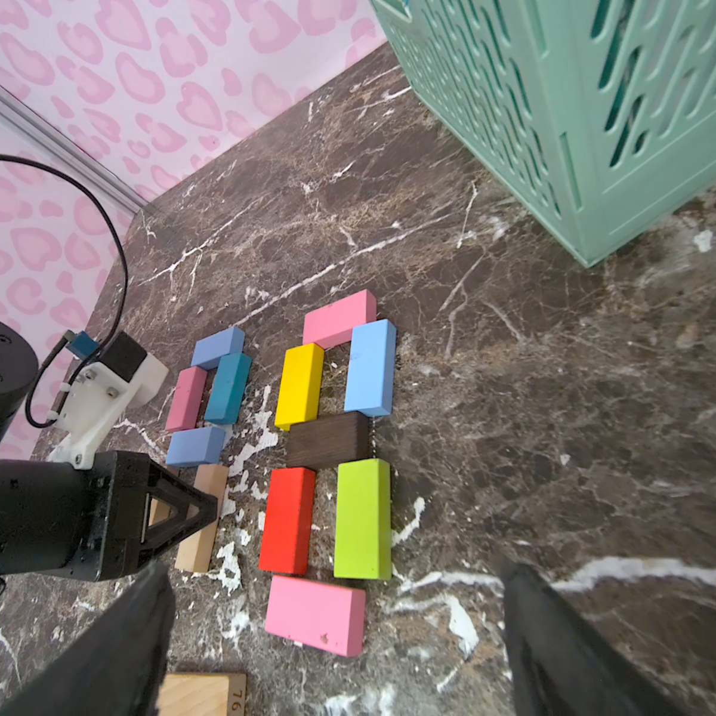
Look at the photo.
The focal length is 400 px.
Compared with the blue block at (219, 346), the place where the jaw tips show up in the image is lower.
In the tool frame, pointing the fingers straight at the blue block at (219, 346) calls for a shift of 0.117 metres left and 0.079 metres down.
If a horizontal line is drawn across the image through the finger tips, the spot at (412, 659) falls below it.
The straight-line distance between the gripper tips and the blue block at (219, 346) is 0.328 metres.
